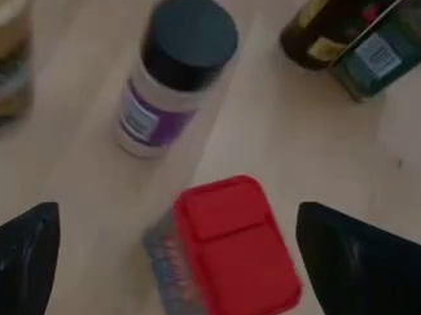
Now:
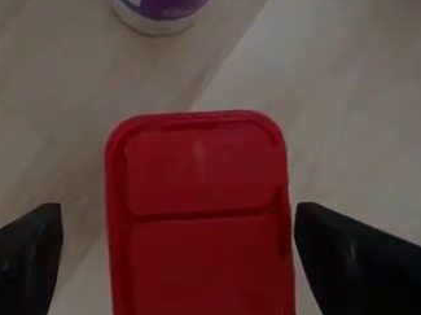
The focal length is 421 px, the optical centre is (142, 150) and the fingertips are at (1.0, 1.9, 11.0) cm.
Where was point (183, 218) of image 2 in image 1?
[221, 235]
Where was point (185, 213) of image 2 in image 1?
[222, 233]
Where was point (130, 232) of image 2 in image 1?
[202, 250]
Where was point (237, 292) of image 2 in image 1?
[259, 269]
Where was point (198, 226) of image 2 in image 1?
[230, 238]
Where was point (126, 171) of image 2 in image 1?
[191, 217]
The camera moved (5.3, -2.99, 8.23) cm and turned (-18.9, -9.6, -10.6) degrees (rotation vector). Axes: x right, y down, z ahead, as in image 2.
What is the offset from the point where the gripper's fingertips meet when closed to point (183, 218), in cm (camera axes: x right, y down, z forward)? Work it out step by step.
In image 1: (221, 235)
Lens distortion: small
Without the rotation = (221, 235) rotated by (18.9, 9.6, 10.6) degrees = (290, 116)
Disparity in x = 290 - 183 = 107 px
Pixels from centre = 290 - 142 = 148 px
Depth = (focal length * move right - pixels from centre * move ahead) / disparity = (421 * 5.3 - 148 * 8.23) / 107 = (2231.3 - 1218.04) / 107 = 1013.26 / 107 = 9.5 cm
Right of the camera = (x - centre x) * depth / focal length = (183 - 142) * 9.5 / 421 = 0.9 cm
Down from the camera = (y - centre y) * depth / focal length = (218 - 150) * 9.5 / 421 = 1.5 cm
From the fingertips = (right, down, depth) - fingertips = (0.9, 1.5, 9.5) - (1.0, 1.9, 11.0) = (-0.1, -0.4, -1.5) cm
Would the fingertips close on that exact spot? yes
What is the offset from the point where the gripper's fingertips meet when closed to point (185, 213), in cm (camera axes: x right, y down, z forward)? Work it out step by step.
In image 1: (222, 233)
Lens distortion: small
Without the rotation = (222, 233) rotated by (18.9, 9.6, 10.6) degrees = (292, 114)
Disparity in x = 292 - 185 = 107 px
Pixels from centre = 292 - 142 = 150 px
Depth = (focal length * move right - pixels from centre * move ahead) / disparity = (421 * 5.3 - 150 * 8.23) / 107 = (2231.3 - 1234.5) / 107 = 996.8 / 107 = 9.3 cm
Right of the camera = (x - centre x) * depth / focal length = (185 - 142) * 9.3 / 421 = 0.9 cm
Down from the camera = (y - centre y) * depth / focal length = (213 - 150) * 9.3 / 421 = 1.4 cm
From the fingertips = (right, down, depth) - fingertips = (0.9, 1.4, 9.3) - (1.0, 1.9, 11.0) = (-0.1, -0.5, -1.7) cm
Would the fingertips close on that exact spot? maybe
